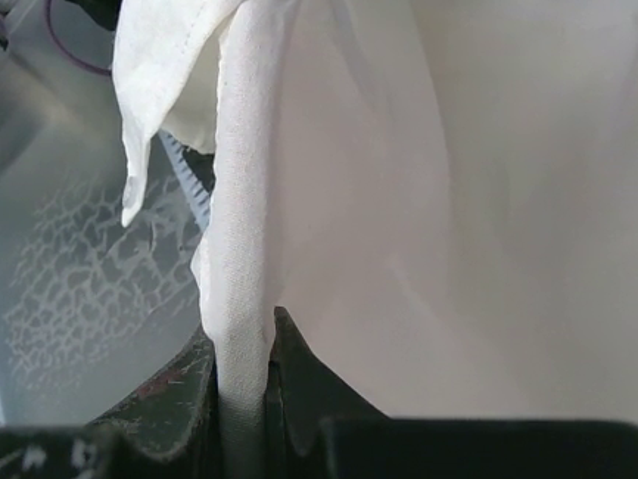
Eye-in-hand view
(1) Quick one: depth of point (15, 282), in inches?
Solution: 25
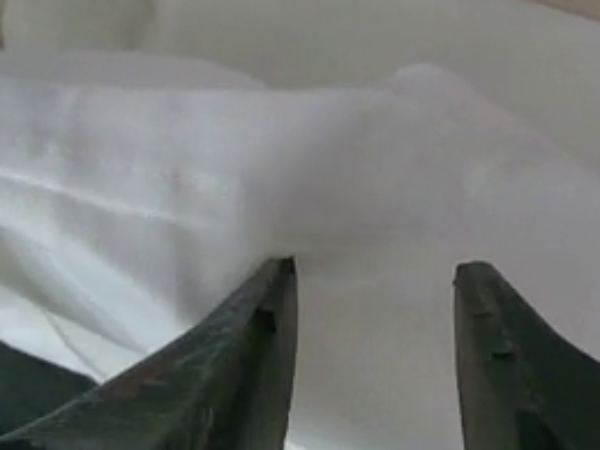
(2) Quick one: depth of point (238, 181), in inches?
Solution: 7
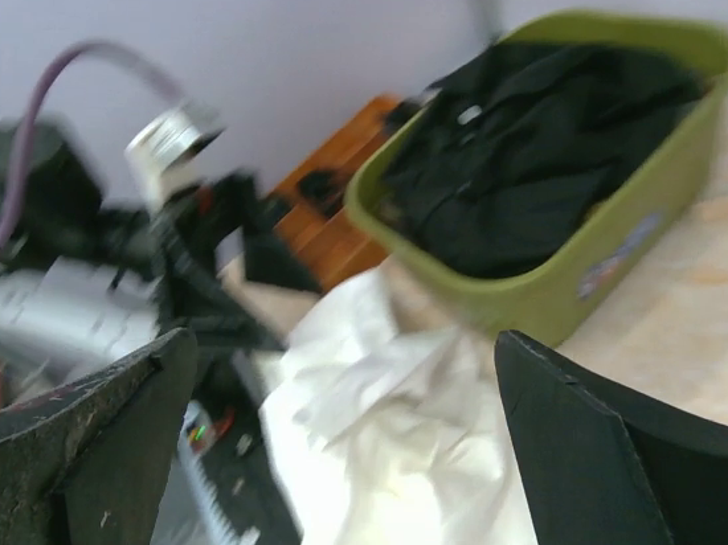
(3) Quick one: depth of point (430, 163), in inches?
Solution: 22
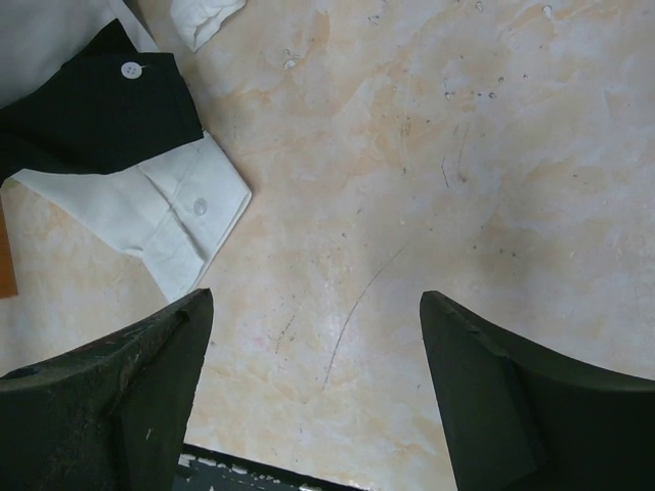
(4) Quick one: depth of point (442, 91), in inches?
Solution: 8
